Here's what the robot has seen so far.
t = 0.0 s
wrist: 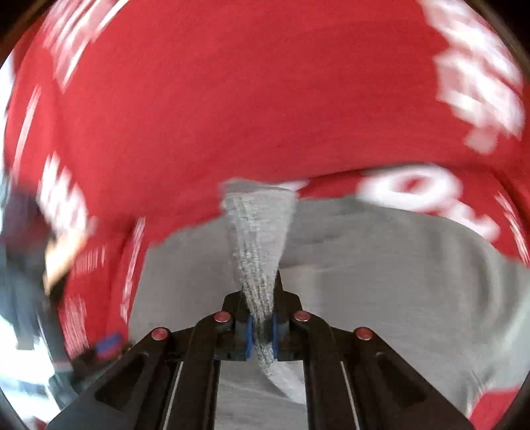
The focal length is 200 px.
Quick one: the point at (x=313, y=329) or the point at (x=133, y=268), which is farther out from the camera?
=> The point at (x=133, y=268).
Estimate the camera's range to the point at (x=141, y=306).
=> 25.7 centimeters.
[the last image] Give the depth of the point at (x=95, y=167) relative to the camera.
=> 27.8 centimeters.
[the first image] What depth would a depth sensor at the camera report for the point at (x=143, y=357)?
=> 5.3 centimeters.
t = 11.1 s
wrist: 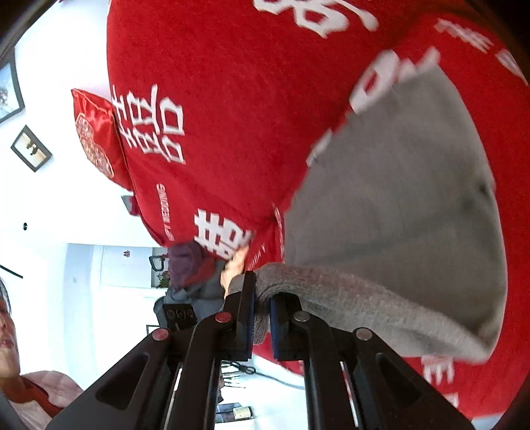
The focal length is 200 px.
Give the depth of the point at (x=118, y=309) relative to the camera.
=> 250.7 centimeters.
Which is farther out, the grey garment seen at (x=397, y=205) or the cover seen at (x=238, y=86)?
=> The cover.
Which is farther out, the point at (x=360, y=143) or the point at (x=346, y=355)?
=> The point at (x=360, y=143).
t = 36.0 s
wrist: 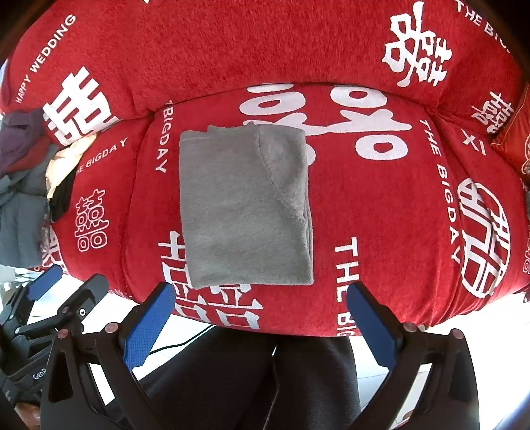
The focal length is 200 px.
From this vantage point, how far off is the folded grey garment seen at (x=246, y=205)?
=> 30.3 centimeters.
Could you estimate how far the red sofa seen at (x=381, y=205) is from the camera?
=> 31.1 centimeters.
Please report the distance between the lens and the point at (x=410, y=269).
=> 29.2 centimeters.
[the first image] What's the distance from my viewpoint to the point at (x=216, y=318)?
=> 8.1 centimeters.
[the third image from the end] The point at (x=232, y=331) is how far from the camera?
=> 7.9 centimeters.
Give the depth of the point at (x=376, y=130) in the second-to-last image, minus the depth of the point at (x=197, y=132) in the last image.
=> -10.7 centimeters.
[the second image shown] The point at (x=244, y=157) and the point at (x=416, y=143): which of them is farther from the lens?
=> The point at (x=244, y=157).
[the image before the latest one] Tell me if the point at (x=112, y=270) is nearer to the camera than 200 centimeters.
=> No.
